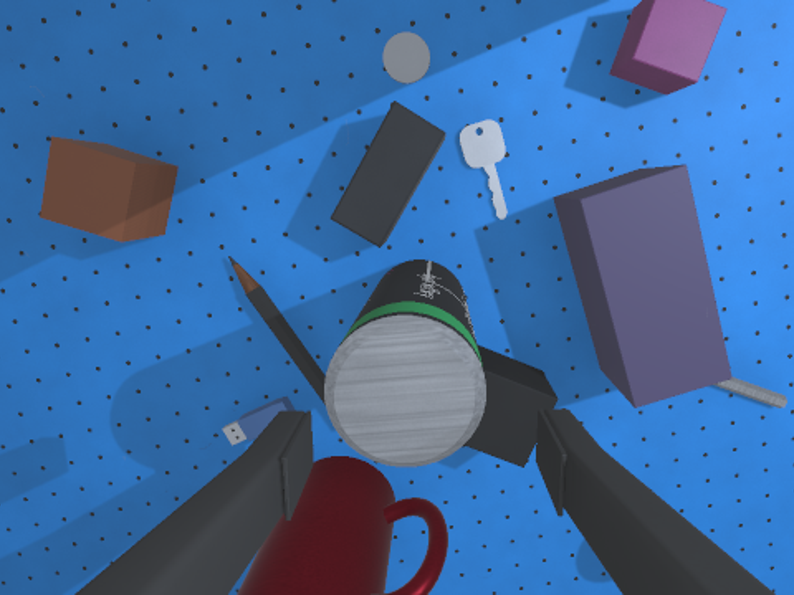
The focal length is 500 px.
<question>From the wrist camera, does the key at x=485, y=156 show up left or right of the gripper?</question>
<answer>right</answer>
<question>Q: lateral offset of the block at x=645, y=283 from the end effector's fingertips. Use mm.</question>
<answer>103 millimetres right</answer>
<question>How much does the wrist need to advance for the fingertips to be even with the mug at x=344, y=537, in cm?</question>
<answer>~7.9 centimetres</answer>
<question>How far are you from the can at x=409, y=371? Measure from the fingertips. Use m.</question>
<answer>~0.021 metres</answer>
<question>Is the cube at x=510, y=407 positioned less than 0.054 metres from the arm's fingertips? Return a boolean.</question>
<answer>false</answer>
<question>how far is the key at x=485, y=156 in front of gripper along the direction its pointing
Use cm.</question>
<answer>~14.2 centimetres</answer>
